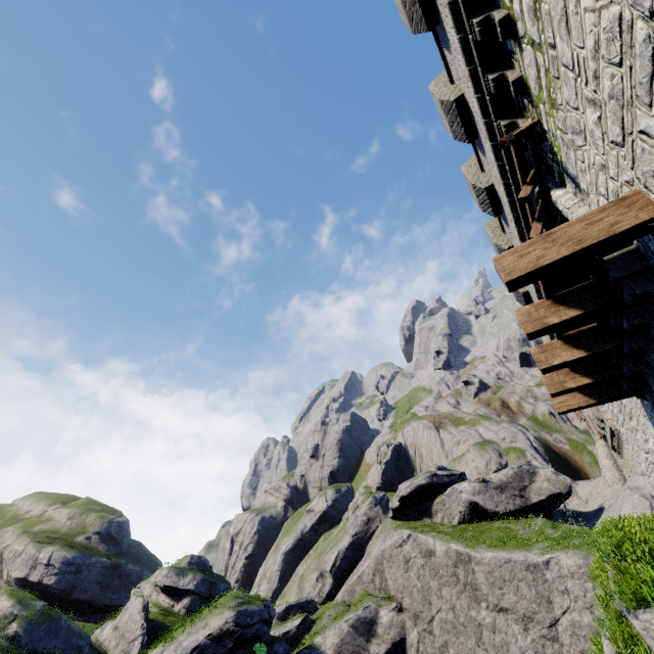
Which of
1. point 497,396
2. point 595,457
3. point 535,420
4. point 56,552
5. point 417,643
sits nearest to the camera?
point 417,643

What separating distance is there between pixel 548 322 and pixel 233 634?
33.6 m

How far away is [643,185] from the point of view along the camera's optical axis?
3.98 metres

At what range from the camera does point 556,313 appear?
5.42m

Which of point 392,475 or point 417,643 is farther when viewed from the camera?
point 392,475

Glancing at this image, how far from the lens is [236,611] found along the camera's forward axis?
26.8m

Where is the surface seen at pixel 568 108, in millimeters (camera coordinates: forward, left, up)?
(4828, -3568, 3221)

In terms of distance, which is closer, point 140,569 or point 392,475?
point 140,569

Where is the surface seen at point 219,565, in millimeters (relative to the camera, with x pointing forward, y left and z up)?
(64500, 21265, -47065)

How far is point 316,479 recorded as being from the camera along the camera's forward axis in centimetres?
7631

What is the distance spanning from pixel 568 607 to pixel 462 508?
1297 centimetres

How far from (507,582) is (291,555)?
45.4m

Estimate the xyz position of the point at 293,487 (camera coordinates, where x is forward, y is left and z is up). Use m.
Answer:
(75.50, 7.67, -37.16)

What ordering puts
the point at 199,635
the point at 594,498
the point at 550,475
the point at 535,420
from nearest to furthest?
1. the point at 199,635
2. the point at 550,475
3. the point at 594,498
4. the point at 535,420

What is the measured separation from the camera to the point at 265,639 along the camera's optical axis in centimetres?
2756

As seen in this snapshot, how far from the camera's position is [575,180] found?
5742 millimetres

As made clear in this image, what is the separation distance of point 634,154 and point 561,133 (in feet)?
6.42

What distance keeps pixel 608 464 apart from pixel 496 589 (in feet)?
86.7

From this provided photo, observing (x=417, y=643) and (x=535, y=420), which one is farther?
(x=535, y=420)

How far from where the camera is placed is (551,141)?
5969mm

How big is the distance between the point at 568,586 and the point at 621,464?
2621cm

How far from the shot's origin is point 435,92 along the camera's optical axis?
9.23 metres

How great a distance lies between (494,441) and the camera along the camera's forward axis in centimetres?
5466
